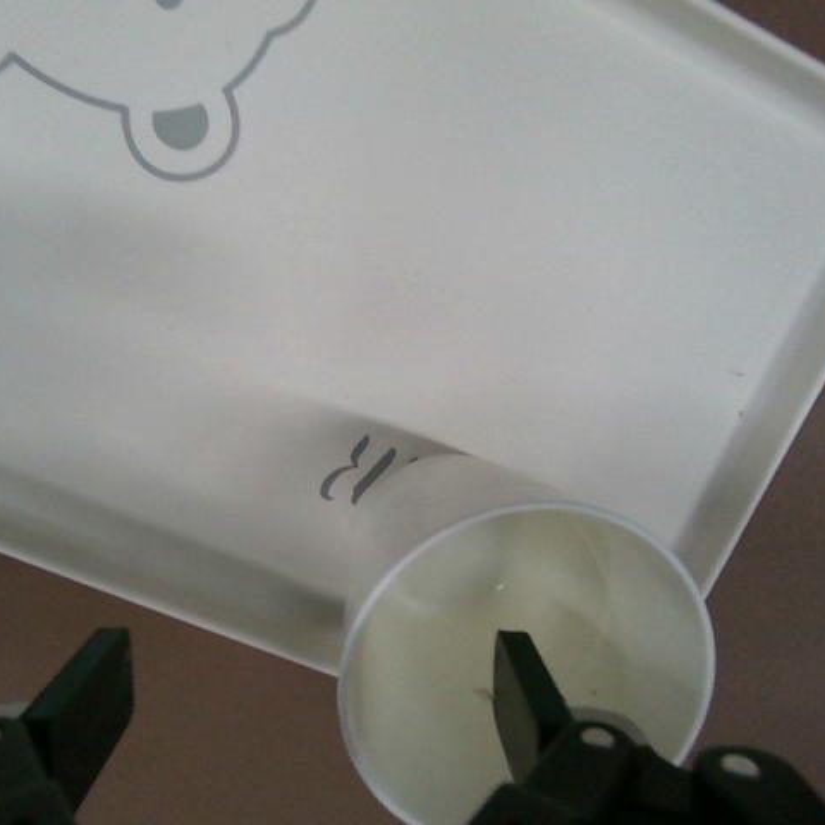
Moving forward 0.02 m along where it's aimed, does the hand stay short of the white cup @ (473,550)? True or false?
True

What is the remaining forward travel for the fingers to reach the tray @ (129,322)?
Approx. 4 cm

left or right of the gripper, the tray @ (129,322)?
Left

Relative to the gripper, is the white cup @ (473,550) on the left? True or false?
False

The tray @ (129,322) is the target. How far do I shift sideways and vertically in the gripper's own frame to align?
Left 5 cm; up 9 cm

